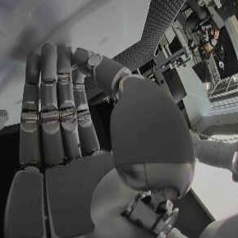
Prompt: Checking: how far is the spot at pixel column 35, row 28 from my camera right now?
A: 0.03 m
B: 0.06 m
Response: B: 0.06 m

Prompt: Estimate depth: the spot at pixel column 33, row 13.
A: 0.05 m
B: 0.01 m
C: 0.02 m
D: 0.09 m
Response: A: 0.05 m

Prompt: Is the spot at pixel column 150, row 5 in excess of 0.08 m from the lens?
A: No
B: Yes
Response: B: Yes

Prompt: Estimate depth: the spot at pixel column 152, row 7.
A: 0.19 m
B: 0.13 m
Response: B: 0.13 m

